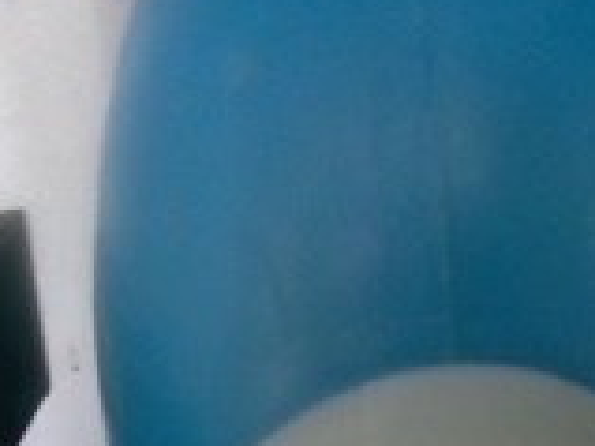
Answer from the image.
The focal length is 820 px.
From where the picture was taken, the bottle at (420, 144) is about 3in away.
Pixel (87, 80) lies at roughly 11in from the camera.
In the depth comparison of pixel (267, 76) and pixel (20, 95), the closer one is pixel (267, 76).
